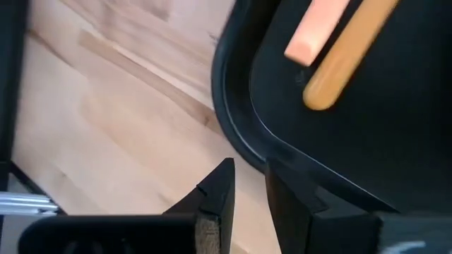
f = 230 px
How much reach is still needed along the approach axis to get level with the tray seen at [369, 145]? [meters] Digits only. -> 0.038
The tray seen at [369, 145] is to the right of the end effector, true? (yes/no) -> Yes.
